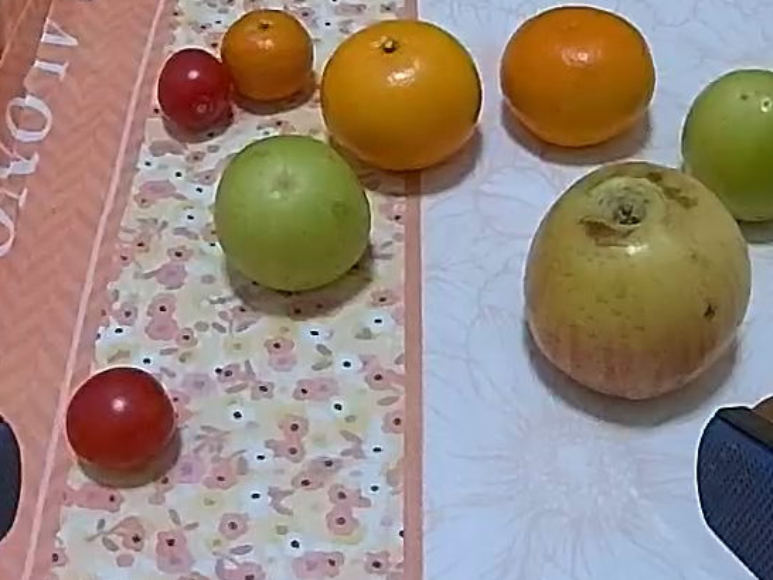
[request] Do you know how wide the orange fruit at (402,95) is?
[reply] roughly 6 centimetres
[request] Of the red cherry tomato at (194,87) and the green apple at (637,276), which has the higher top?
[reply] the green apple
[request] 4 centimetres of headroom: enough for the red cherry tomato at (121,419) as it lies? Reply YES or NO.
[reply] YES
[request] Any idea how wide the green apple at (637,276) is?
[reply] roughly 7 centimetres
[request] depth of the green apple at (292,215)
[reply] roughly 34 centimetres
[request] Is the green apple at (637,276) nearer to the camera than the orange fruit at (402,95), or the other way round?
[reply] the green apple
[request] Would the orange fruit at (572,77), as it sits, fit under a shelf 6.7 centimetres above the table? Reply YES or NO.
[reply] YES
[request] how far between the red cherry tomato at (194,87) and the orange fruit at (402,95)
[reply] roughly 8 centimetres
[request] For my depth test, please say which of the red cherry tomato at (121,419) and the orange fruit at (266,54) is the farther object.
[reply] the orange fruit
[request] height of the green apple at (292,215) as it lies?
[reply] roughly 5 centimetres
